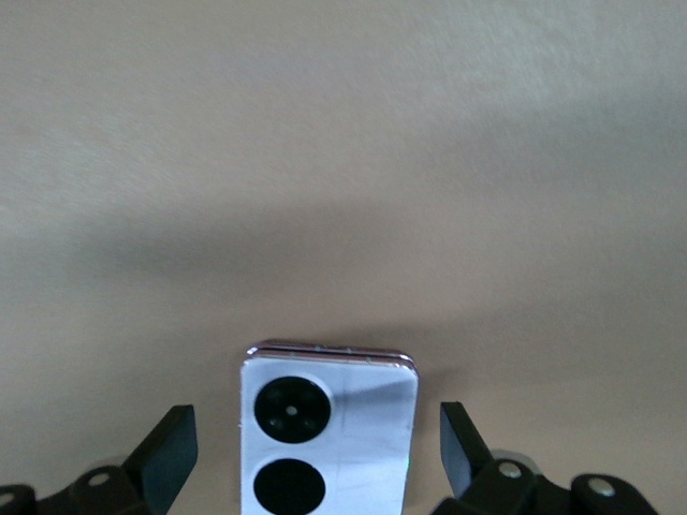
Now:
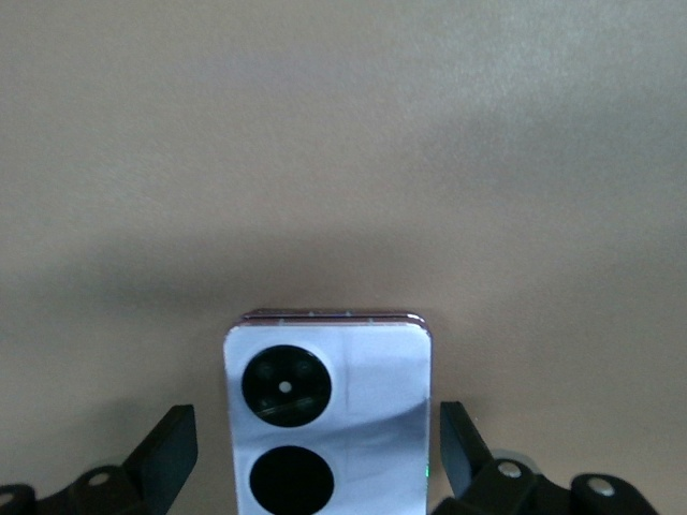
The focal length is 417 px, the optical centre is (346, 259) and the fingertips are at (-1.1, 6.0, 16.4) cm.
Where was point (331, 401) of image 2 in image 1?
[329, 424]
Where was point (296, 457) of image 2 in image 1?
[295, 468]
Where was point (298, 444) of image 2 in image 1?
[298, 458]
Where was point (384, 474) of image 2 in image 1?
[370, 486]
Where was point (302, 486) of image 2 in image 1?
[298, 492]
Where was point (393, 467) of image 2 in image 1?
[378, 480]
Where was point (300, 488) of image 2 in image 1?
[296, 493]
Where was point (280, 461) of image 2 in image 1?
[281, 471]
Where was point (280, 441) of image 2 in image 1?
[282, 454]
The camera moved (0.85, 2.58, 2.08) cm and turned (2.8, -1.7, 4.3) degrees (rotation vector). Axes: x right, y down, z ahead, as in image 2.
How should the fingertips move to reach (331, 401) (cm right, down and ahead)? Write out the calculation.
Same point in image 1: (329, 424)
Lens distortion: small
Without the rotation = (329, 424) rotated by (-2.8, 1.7, -4.3) degrees = (355, 448)
Parallax in y = 448 - 401 = 47 px
Pixels from centre = 448 - 259 = 189 px
Depth = (focal length * move down - pixels from centre * move ahead) / parallax = (417 * 2.58 - 189 * 2.08) / 47 = (1075.86 - 393.12) / 47 = 682.74 / 47 = 14.5 cm
Right of the camera = (x - centre x) * depth / focal length = (331 - 346) * 14.5 / 417 = -0.5 cm
Down from the camera = (y - centre y) * depth / focal length = (401 - 259) * 14.5 / 417 = 4.9 cm
Offset = (right, down, depth) - fingertips = (-0.5, 4.9, 14.5) - (-1.1, 6.0, 16.4) = (0.6, -1.1, -1.9) cm
Would the fingertips close on that exact spot? maybe
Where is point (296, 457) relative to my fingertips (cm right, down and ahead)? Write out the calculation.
Same point in image 1: (295, 468)
Lens distortion: small
Without the rotation = (295, 468) rotated by (-2.8, 1.7, -4.3) degrees = (323, 496)
Parallax in y = 496 - 457 = 39 px
Pixels from centre = 496 - 259 = 237 px
Depth = (focal length * move down - pixels from centre * move ahead) / parallax = (417 * 2.58 - 237 * 2.08) / 39 = (1075.86 - 492.96) / 39 = 582.9 / 39 = 14.9 cm
Right of the camera = (x - centre x) * depth / focal length = (296 - 346) * 14.9 / 417 = -1.8 cm
Down from the camera = (y - centre y) * depth / focal length = (457 - 259) * 14.9 / 417 = 7.1 cm
Offset = (right, down, depth) - fingertips = (-1.8, 7.1, 14.9) - (-1.1, 6.0, 16.4) = (-0.7, 1.1, -1.5) cm
Would the fingertips close on that exact spot? maybe
